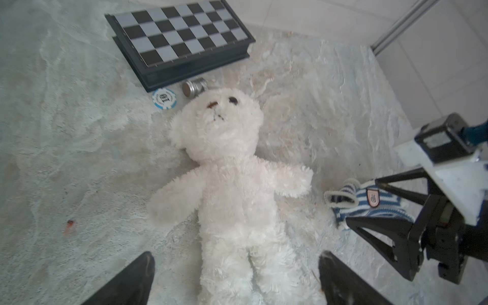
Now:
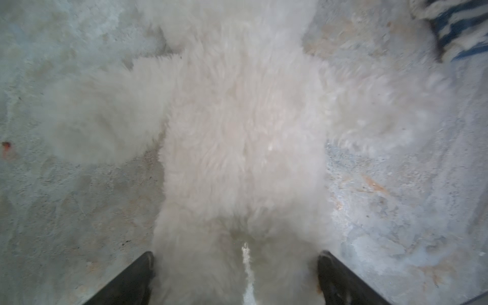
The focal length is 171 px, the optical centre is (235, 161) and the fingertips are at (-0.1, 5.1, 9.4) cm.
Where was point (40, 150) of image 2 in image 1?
[95, 232]
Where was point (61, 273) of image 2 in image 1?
out of view
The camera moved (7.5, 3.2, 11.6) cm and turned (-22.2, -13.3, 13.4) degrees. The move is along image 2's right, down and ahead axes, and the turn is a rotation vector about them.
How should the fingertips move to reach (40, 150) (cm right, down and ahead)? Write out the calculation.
Match in image 1: (95, 232)
Lens distortion: small
Without the rotation = (95, 232) rotated by (22.2, 13.3, -13.4) degrees = (169, 178)
Shift in x = 169 - 40 = 129 px
Pixels from centre = 169 - 235 = -66 px
Depth = (focal length * move right - pixels from centre * move ahead) / shift = (171 * 7.5 - (-66) * 11.6) / 129 = (1282.5 - (-765.6)) / 129 = 2048.1 / 129 = 15.9 cm
Right of the camera = (x - centre x) * depth / focal length = (40 - 235) * 15.9 / 171 = -18.1 cm
Down from the camera = (y - centre y) * depth / focal length = (150 - 161) * 15.9 / 171 = -1.0 cm
From the fingertips = (right, down, depth) - fingertips = (-18.1, -1.0, 15.9) - (-0.1, 5.1, 9.4) = (-18.0, -6.1, 6.5) cm
Between the fingers? no
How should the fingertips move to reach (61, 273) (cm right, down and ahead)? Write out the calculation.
Match in image 1: out of view, so can't triangulate
Depth by eye ≈ 16.3 cm
Right of the camera ≈ -16.8 cm
Down from the camera ≈ 10.0 cm
From the fingertips = (right, down, depth) - fingertips = (-16.8, 10.0, 16.3) - (-0.1, 5.1, 9.4) = (-16.7, 4.9, 6.9) cm
Between the fingers? no
